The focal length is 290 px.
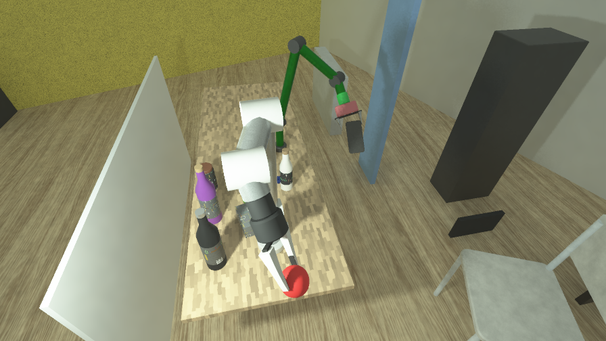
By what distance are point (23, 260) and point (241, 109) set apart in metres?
2.193

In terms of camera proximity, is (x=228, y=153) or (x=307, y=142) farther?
(x=307, y=142)

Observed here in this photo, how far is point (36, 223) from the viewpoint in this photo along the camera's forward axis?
6.894ft

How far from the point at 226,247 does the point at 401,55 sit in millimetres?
1456

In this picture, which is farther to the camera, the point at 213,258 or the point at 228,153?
the point at 213,258

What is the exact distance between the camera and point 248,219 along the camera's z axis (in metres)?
1.183

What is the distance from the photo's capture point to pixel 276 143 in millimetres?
1605

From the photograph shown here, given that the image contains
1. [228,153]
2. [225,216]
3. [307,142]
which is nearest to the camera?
[228,153]

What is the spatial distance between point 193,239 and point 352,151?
0.785 m

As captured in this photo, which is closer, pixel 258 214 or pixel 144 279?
pixel 258 214

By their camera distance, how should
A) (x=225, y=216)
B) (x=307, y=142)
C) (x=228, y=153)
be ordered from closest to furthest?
1. (x=228, y=153)
2. (x=225, y=216)
3. (x=307, y=142)

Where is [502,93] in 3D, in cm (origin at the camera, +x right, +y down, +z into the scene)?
(116.0, -44.7, 167.6)

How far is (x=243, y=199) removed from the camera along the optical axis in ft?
2.156

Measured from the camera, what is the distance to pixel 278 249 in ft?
3.713

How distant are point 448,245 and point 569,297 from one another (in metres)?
0.701

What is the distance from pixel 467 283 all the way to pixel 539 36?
4.641 ft

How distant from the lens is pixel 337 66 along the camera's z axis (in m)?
2.750

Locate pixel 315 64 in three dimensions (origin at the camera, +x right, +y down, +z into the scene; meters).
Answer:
(0.055, -0.461, 1.253)

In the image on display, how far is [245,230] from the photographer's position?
116.5 centimetres

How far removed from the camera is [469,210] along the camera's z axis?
2.253 meters

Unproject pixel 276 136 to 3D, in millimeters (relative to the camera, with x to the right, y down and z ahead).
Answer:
(-142, -187, 1571)

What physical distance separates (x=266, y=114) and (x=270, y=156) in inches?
5.77

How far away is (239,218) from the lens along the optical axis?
3.962 feet
